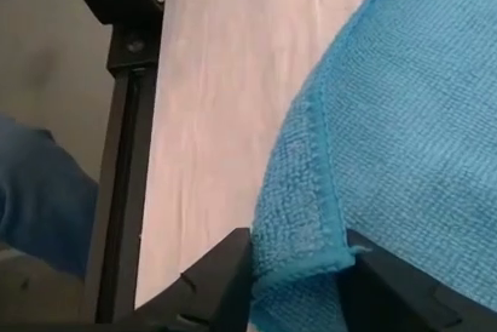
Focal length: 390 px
**Question:** Distance and direction, both horizontal and vertical, from the gripper's aim to the cloth @ [458, 149]?
**Answer:** Move 4.7 centimeters to the right and 2.3 centimeters up to align with the cloth @ [458, 149].

**Question:** How far forward of the tool tip is the cloth @ [458, 149], along the tool axis?
**Answer:** 1.3 centimeters.

